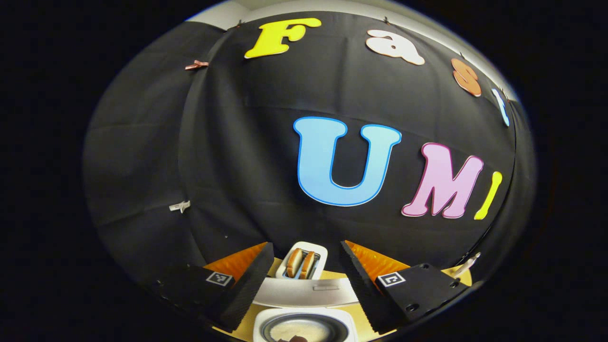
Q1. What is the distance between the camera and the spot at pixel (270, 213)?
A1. 547 millimetres

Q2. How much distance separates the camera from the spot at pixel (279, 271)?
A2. 371 millimetres

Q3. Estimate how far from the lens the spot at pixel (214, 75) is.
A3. 428 millimetres

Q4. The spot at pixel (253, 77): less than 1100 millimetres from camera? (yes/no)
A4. Yes

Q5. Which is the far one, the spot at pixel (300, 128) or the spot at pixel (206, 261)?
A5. The spot at pixel (206, 261)

